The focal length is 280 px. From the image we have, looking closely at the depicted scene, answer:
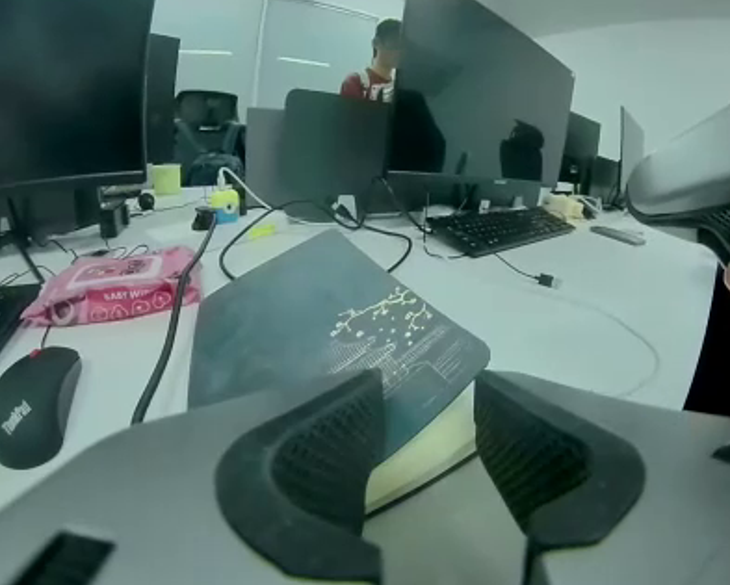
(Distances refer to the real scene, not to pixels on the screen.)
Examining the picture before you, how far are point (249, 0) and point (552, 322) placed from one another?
3.580 meters

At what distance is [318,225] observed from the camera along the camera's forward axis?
560 millimetres

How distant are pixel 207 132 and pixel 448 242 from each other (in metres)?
1.398

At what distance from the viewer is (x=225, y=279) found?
0.341 m

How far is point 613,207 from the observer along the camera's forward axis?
102.4 cm

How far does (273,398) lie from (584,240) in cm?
72.5

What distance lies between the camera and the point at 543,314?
275 millimetres

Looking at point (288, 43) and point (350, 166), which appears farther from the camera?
point (288, 43)

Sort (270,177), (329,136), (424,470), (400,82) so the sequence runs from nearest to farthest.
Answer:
(424,470), (400,82), (329,136), (270,177)

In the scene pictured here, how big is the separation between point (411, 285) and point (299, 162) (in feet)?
1.139

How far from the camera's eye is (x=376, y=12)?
2343 mm

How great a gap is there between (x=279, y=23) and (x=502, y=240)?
10.827ft

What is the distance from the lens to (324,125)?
0.491m

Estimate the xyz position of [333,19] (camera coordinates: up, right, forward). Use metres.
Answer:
(2.922, -0.521, 2.252)

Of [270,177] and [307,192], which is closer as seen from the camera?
[307,192]

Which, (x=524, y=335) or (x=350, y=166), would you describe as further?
(x=350, y=166)

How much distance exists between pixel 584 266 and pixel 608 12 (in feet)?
13.189

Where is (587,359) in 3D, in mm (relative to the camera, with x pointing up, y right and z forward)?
(-70, 192, 204)

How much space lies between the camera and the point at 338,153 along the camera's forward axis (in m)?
0.527

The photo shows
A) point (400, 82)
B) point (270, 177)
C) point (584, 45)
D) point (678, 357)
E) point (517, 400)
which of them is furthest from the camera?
point (584, 45)

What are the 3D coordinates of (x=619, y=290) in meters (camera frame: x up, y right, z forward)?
(-0.015, 0.364, 0.310)

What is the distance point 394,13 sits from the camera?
241.4 centimetres

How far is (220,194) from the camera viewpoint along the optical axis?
0.426 m
